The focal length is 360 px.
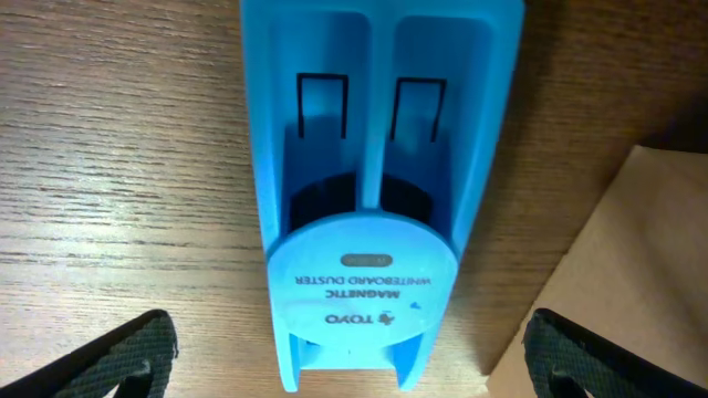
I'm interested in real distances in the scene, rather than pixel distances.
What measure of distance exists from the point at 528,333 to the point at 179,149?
108mm

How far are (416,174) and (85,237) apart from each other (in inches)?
4.29

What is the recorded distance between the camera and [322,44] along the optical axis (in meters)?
0.074

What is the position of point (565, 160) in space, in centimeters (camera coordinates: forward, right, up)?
(10.8, 6.4, 1.2)

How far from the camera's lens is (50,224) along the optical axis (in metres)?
0.114

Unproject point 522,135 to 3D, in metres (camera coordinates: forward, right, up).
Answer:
(0.103, 0.048, 0.019)

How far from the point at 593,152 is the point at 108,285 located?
0.558 feet

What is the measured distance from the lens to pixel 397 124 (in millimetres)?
89

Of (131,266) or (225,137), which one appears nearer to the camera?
(225,137)

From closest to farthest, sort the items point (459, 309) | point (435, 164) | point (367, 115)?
point (367, 115) < point (435, 164) < point (459, 309)

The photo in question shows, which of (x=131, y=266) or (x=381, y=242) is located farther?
(x=131, y=266)

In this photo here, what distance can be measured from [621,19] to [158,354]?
5.47 inches

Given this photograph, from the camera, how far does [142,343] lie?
0.264ft

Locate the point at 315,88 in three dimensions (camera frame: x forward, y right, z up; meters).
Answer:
(0.081, -0.009, 0.025)

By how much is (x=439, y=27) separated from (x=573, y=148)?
0.061 m

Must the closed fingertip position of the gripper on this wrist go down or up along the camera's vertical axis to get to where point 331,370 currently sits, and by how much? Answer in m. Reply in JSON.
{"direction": "down", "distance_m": 0.048}

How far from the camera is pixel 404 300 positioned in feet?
0.327

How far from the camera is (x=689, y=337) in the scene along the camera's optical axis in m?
0.085

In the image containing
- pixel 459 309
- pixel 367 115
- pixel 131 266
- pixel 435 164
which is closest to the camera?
pixel 367 115

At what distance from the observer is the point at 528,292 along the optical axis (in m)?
0.143

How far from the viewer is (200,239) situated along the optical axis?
12.0 cm

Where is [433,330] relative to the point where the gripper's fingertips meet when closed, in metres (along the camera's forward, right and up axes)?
(0.016, 0.025, -0.007)

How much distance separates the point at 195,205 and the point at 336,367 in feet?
0.302

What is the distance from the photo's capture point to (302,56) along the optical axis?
0.075 metres

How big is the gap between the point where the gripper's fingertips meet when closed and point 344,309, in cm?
0.7

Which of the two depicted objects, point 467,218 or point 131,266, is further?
point 131,266

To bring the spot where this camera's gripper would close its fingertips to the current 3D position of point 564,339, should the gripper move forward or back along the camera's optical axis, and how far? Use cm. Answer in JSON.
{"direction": "back", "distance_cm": 1.7}
